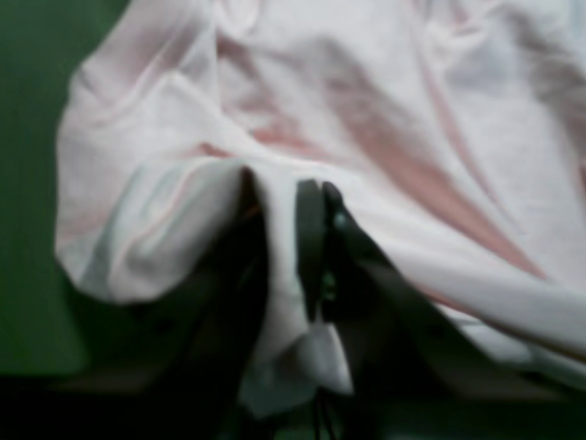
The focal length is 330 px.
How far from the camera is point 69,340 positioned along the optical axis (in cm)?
16.8

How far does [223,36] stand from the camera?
181mm

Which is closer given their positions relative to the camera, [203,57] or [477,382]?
[477,382]

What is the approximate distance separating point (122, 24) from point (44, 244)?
0.389 ft

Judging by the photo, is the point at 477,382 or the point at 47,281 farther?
the point at 47,281

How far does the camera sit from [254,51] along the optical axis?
0.603 ft

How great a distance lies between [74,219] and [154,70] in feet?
0.27

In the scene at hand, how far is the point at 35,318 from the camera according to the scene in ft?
0.54

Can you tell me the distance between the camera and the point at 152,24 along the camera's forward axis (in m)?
0.17

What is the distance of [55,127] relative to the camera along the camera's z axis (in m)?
0.17

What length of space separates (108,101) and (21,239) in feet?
0.26

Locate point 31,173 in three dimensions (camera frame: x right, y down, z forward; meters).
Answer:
(-0.128, -0.023, 0.164)

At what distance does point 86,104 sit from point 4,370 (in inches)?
5.29

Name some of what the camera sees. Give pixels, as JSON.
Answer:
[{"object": "shirt", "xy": [389, 122]}]

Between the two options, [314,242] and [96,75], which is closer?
[314,242]

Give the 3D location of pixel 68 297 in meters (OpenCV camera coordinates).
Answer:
(-0.113, 0.039, 0.168)

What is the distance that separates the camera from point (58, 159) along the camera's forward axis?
6.31 inches

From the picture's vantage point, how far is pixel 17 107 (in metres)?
0.16
